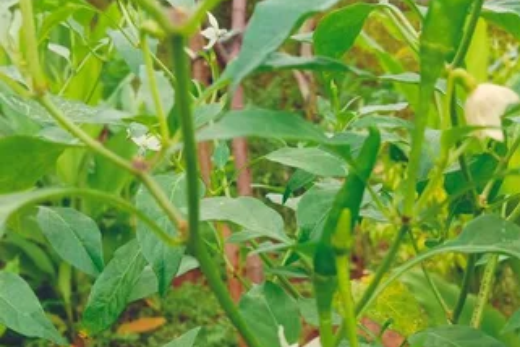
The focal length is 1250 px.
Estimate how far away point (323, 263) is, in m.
0.40
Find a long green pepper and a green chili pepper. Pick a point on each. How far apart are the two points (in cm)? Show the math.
Long green pepper: pixel (451, 25), depth ≈ 40.2 cm
Green chili pepper: pixel (345, 211), depth ≈ 39.3 cm
Offset in the image plane ≈ 6.9 cm
Depth offset = 40.2 - 39.3 = 0.9 cm
Total distance = √(offset in the image plane² + depth offset²) = √(6.9² + 0.9²) = 7.0 cm
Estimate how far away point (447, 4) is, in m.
0.40
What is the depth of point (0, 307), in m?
0.60
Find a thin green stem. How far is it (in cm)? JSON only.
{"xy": [195, 203], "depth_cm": 37.6}
